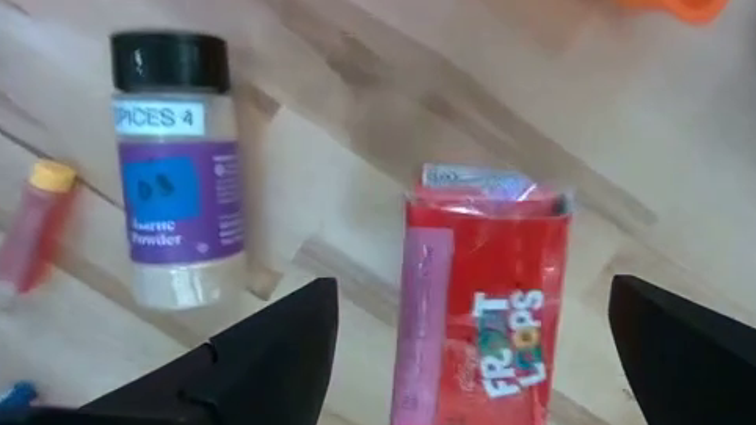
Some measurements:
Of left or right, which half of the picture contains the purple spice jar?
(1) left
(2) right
1
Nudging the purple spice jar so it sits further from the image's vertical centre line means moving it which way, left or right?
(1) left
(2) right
1
